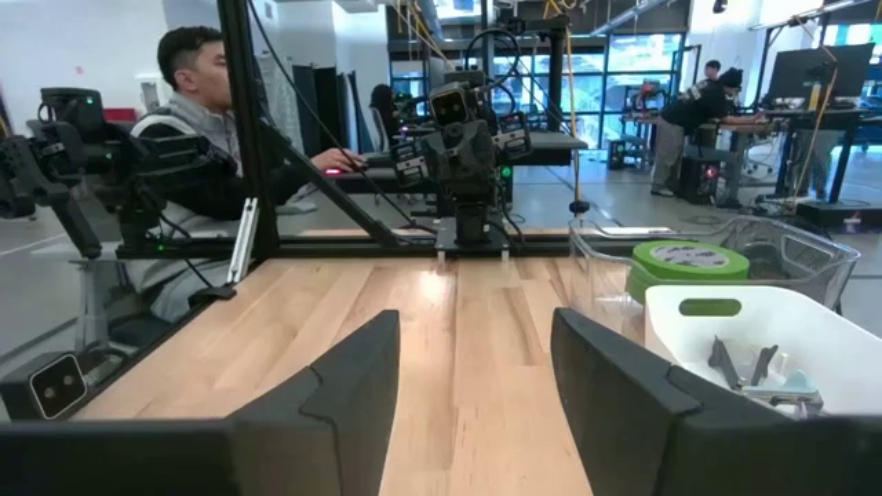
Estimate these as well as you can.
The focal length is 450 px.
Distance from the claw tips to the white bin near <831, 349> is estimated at 15.9 inches.
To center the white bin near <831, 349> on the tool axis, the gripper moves 12.2 inches to the right and 5.7 inches down.
